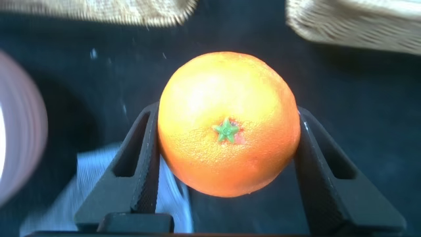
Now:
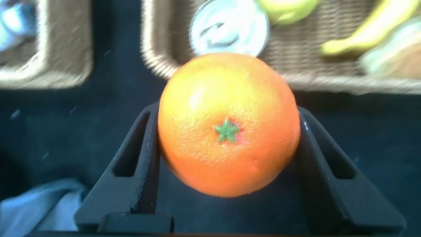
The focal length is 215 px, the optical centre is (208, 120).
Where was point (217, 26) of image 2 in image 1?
out of view
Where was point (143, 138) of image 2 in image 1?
on the gripper
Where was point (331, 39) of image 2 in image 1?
out of view
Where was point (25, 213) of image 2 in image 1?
hidden
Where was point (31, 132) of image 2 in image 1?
[112, 78]
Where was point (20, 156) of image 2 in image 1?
[96, 105]
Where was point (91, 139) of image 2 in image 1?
hidden
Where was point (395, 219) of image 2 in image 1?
on the gripper
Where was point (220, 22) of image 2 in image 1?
out of view
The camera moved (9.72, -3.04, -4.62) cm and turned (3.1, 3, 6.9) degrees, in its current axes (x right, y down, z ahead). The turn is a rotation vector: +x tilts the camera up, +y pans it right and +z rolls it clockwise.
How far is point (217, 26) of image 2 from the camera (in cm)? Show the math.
Match in image 1: out of view, so can't triangulate
Depth: about 18.6 cm
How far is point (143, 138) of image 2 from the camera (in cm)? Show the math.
Match in image 1: it moves with the camera, so can't triangulate
Depth: about 10.5 cm
